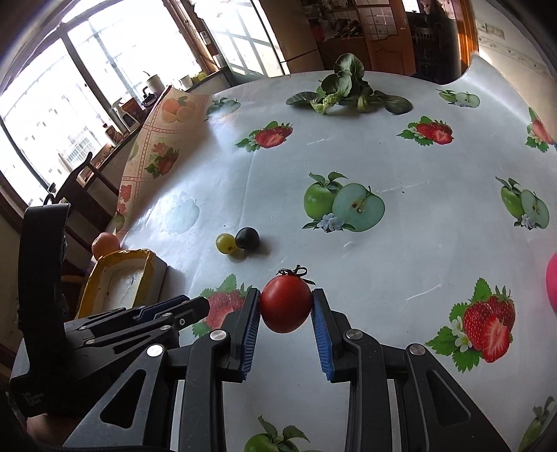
what is distance of the spot at column 279, row 202 to the camera
(in cm) Digits only.
26.0
How much farther off is the spot at column 244, row 116 than the spot at column 373, row 265 (cm)? Digits only.
18.2
What's the distance from my viewpoint to the spot at column 383, row 172 (cm)? Digits only.
23.0
Is the spot at column 193, row 334 at less than 10 cm from the camera? (yes/no)
no
What's the z-distance of the spot at column 339, row 243 from the camera (cm)? Digits only.
21.0
what's the real distance the spot at column 383, row 172 to the spot at column 193, row 334
(in cm) Digits only.
29.0
